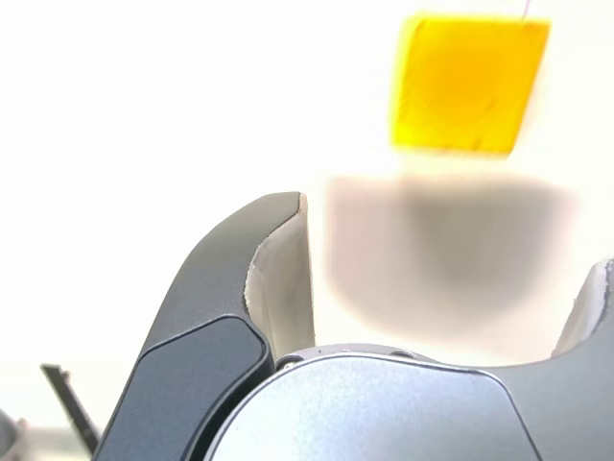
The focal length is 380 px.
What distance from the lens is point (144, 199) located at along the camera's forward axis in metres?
0.20

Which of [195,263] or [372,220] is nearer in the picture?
[195,263]

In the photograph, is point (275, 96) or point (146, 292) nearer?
point (275, 96)

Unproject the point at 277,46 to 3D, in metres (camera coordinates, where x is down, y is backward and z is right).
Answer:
(-0.077, -0.156, -0.011)

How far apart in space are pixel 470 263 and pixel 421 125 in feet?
0.30

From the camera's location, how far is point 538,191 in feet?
0.55

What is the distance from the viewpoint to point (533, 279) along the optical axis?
0.19 metres

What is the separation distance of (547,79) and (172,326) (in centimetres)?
16.2

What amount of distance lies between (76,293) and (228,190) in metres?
0.14

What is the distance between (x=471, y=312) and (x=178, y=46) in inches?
7.68

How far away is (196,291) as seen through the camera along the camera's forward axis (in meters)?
0.08

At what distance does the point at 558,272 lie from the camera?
18.2 cm

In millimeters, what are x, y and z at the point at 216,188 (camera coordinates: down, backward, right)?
(-22, -192, -45)

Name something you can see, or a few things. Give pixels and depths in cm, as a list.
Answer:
- yellow cube (470, 84): 11.7 cm

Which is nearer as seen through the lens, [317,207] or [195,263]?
[195,263]

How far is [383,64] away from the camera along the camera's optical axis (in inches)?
6.02

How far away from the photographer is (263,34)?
0.508 ft

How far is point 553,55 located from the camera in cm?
14.2
